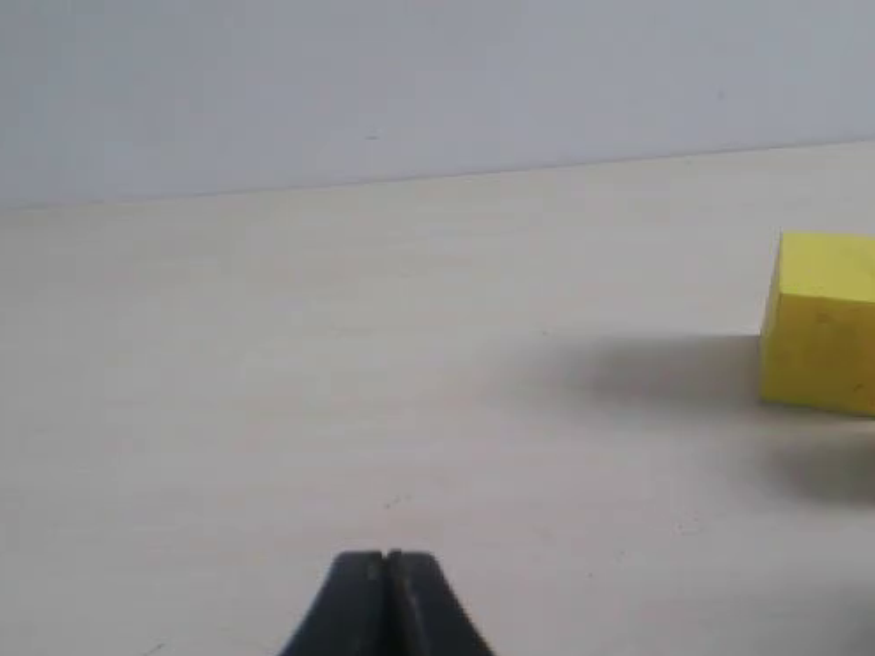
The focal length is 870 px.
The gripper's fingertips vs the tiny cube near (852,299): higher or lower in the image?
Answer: lower
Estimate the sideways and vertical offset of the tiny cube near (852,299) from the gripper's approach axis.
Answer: 19.5 centimetres to the right, 2.4 centimetres down
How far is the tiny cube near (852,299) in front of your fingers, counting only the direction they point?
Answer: approx. 25.6 centimetres
